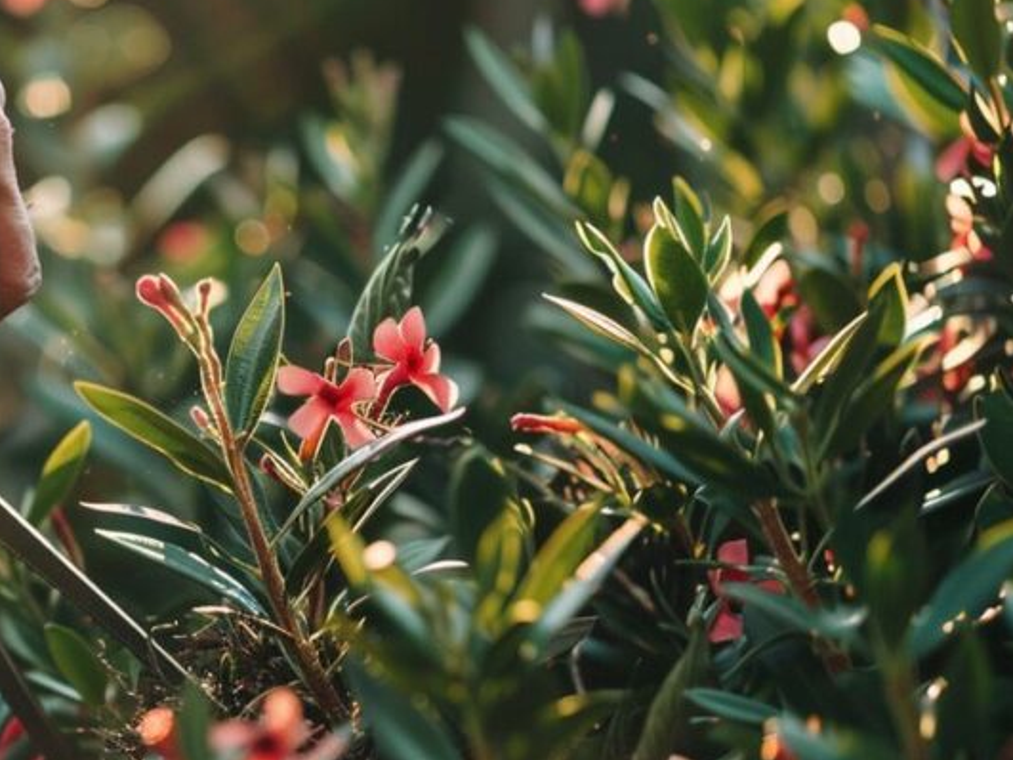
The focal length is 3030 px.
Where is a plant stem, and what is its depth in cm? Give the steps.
Location: (264, 543)
Endpoints: (199, 350), (330, 718)
Span in the image = √((330 - 199)² + (718 - 350)²) = 391 px
True span ≈ 11.9 cm
Distance = focal length × true span / span in the image = 3030 × 11.9 / 391 = 92.2 cm
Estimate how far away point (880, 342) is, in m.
0.895
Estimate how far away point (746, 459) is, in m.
0.871
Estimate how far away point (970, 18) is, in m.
0.959
